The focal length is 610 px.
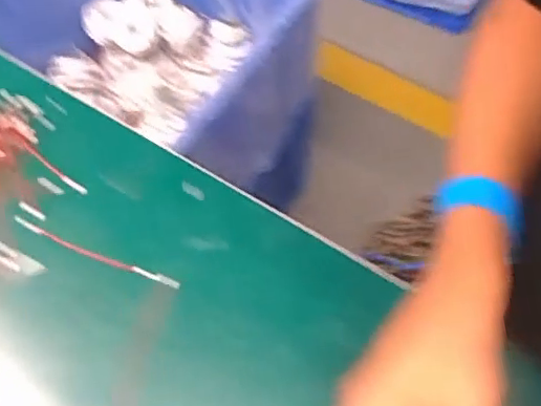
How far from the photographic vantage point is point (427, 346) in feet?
1.007

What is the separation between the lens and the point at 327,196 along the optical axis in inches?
51.66

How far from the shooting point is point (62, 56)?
3.086ft

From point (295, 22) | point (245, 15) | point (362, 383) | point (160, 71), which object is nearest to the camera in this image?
point (362, 383)

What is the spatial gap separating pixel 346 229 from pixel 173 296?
86.9 centimetres

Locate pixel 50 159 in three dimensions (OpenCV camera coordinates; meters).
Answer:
(-0.178, -0.035, 0.490)

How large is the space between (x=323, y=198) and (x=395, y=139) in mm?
204

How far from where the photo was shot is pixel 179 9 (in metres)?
0.974

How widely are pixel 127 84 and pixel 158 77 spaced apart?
0.058 metres

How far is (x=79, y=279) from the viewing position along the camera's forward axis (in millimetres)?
448

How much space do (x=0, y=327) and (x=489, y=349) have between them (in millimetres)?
336

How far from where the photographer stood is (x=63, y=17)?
0.945 m

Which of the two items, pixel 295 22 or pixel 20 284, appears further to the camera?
pixel 295 22

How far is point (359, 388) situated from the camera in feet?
1.030

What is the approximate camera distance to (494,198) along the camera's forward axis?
1.085ft

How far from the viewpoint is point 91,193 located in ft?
1.556

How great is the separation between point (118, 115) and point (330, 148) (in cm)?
49.5

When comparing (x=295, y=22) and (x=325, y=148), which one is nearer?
(x=295, y=22)

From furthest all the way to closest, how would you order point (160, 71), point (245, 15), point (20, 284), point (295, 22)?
point (160, 71) > point (245, 15) > point (295, 22) > point (20, 284)

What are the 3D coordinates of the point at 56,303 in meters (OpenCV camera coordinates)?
(-0.158, 0.074, 0.446)

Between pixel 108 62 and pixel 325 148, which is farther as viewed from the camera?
pixel 325 148

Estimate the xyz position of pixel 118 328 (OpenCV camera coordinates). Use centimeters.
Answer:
(-11.1, 9.2, 44.2)

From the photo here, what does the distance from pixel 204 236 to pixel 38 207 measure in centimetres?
13.2
